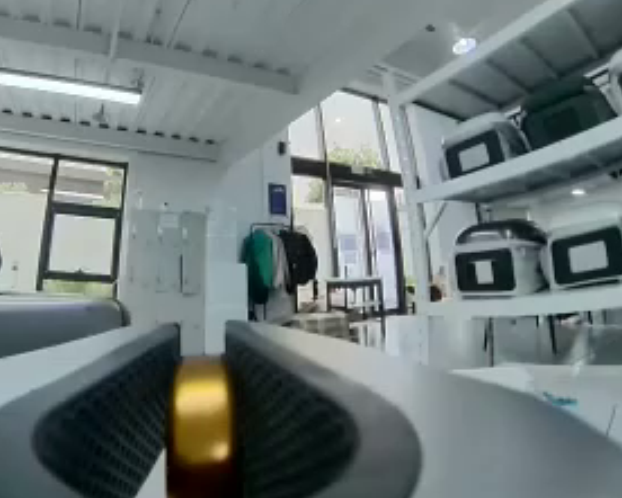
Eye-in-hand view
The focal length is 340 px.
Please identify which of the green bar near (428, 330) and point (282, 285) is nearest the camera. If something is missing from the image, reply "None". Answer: None
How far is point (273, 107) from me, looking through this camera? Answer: 293 cm
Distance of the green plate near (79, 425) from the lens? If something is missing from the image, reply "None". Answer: None
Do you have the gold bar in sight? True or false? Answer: True
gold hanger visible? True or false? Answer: False
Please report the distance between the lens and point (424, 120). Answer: 553 cm
